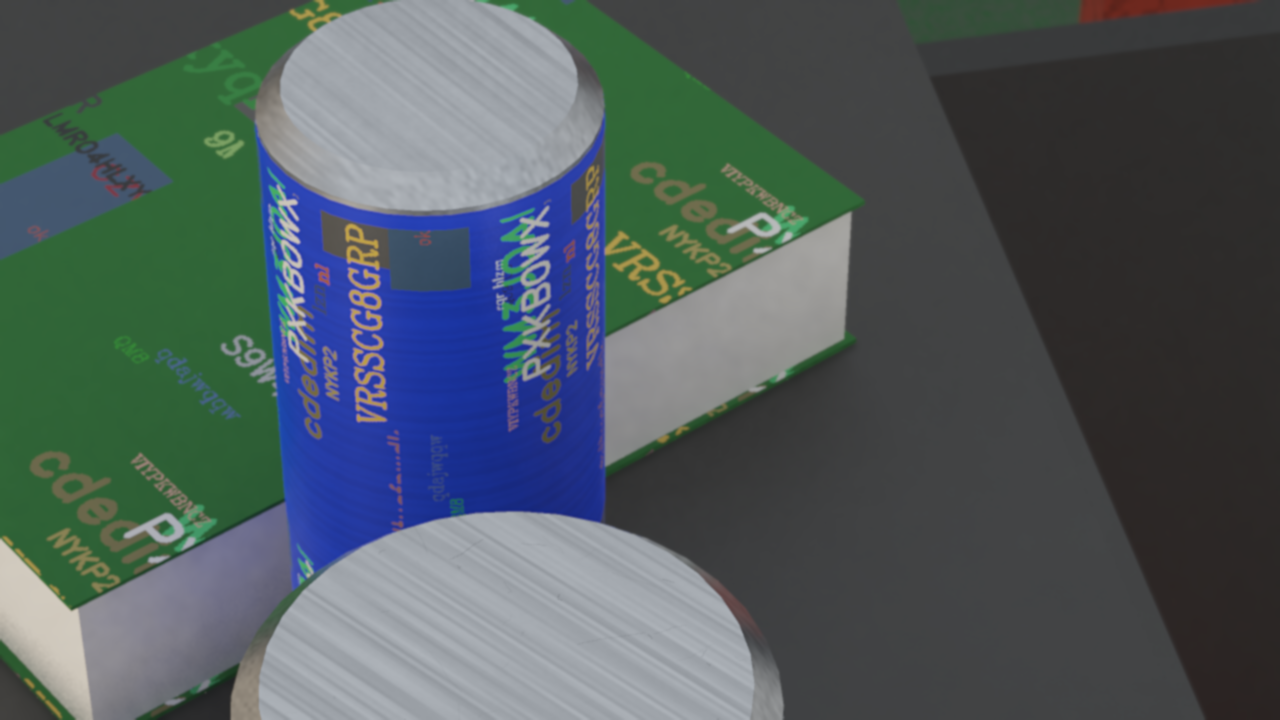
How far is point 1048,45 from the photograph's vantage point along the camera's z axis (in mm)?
1223

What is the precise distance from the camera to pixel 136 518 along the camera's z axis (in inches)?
23.47

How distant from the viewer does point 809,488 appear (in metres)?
0.66

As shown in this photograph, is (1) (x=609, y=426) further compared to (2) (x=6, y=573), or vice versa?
(1) (x=609, y=426)

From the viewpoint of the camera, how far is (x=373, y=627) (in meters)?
0.47

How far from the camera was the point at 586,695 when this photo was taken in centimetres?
46.1

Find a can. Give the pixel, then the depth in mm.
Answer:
(433, 272), 516 mm

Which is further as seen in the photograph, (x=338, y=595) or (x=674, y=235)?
(x=674, y=235)

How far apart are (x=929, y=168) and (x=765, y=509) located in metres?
0.11

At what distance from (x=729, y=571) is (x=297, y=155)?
156 millimetres

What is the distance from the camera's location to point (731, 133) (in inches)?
26.83

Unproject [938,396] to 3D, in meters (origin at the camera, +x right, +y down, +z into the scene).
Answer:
(0.058, 0.007, 0.676)

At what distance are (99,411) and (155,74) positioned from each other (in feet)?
0.34

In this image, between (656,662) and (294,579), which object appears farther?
(294,579)

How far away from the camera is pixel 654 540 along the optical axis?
0.64 metres

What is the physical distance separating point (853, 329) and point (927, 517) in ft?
0.18

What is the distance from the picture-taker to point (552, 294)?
1.734ft

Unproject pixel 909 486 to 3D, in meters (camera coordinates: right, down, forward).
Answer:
(0.051, 0.024, 0.656)
